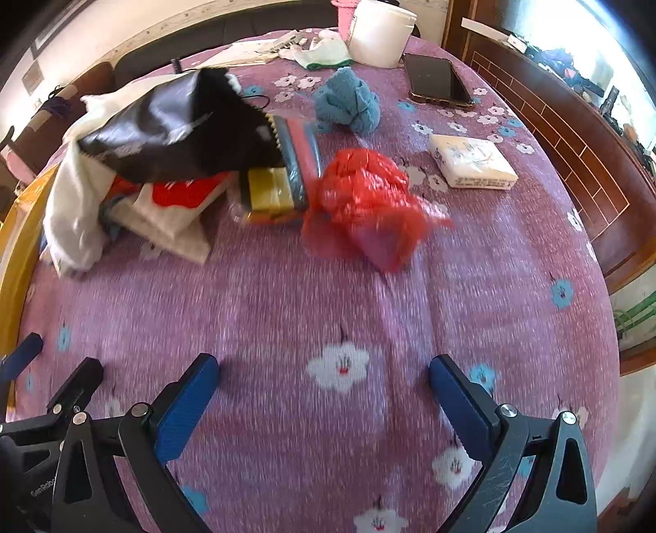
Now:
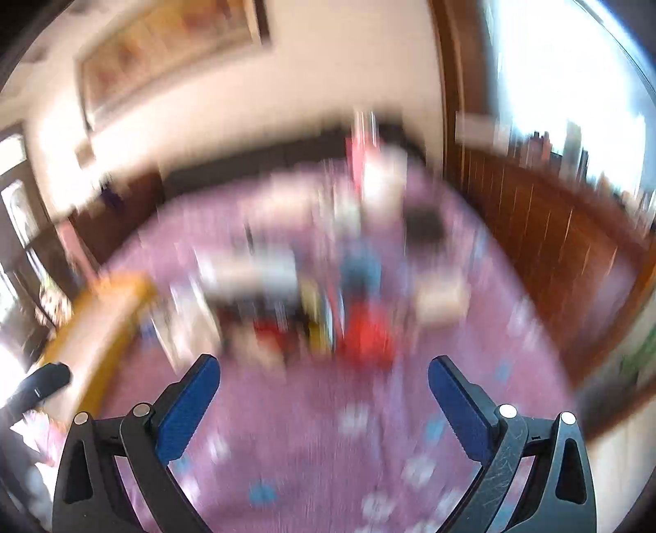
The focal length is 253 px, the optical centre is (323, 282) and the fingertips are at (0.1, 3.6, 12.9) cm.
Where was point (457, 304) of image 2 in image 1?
[500, 173]
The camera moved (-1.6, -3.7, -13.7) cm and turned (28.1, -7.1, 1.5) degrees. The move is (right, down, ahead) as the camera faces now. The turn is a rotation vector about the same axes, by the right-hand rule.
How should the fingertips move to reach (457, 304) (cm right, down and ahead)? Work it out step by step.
Same point in image 1: (500, 173)
Lens distortion: too large to triangulate
Depth by eye ≈ 28.7 cm
Right of the camera ≈ 16.9 cm
Down from the camera ≈ 2.8 cm
From the fingertips = (right, down, depth) - fingertips = (16.9, 2.8, 28.7) - (0.1, 3.6, 12.9) = (16.8, -0.8, 15.8) cm
Would closing now pinch that exact spot? no
